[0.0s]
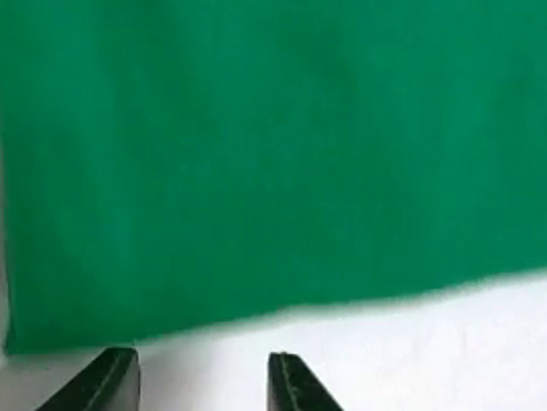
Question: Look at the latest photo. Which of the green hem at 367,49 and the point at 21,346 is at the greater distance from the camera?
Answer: the green hem at 367,49

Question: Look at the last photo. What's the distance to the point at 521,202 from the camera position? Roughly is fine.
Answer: about 23 centimetres

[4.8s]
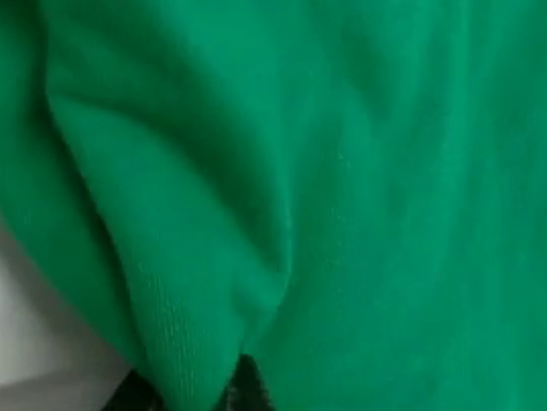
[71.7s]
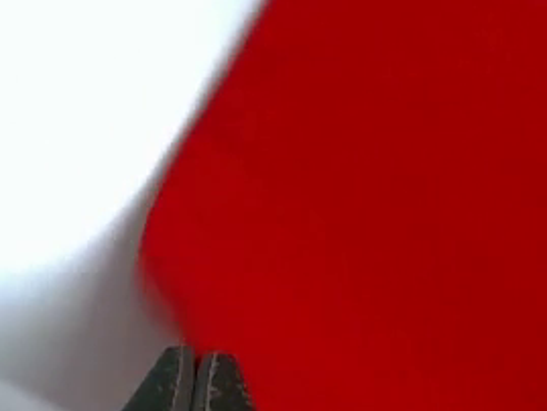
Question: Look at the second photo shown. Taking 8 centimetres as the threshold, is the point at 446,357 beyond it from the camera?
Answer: yes

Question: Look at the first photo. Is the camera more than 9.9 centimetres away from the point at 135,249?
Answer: yes

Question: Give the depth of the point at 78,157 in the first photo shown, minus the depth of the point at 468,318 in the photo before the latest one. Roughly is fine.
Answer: -6 centimetres

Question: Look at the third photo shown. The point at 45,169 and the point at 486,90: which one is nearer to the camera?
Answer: the point at 45,169

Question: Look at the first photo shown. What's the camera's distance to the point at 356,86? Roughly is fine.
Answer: about 19 centimetres

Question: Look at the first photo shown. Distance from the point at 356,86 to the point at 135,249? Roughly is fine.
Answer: about 6 centimetres

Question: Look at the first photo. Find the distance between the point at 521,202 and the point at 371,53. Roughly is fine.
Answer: about 7 centimetres

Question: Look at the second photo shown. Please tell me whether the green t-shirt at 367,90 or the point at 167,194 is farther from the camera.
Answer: the green t-shirt at 367,90

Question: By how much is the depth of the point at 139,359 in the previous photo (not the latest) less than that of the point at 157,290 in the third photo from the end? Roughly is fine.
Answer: 4 centimetres

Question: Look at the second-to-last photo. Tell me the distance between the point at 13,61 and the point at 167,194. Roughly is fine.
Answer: about 3 centimetres

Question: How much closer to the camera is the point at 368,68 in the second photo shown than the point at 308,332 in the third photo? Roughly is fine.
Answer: 10 centimetres

